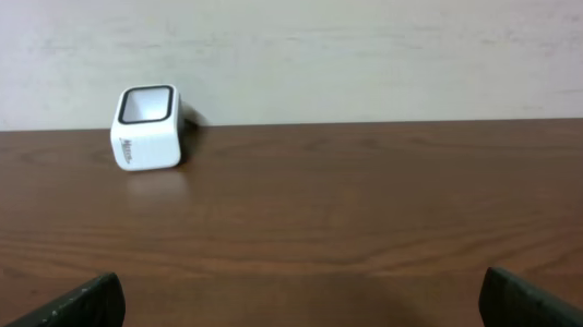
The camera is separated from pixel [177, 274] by 0.326 metres.
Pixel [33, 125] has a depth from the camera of 0.641 metres.
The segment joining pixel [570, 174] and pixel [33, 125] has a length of 0.847 metres.
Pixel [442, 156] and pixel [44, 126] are 0.676 metres apart.
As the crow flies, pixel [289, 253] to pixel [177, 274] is 0.106 metres.
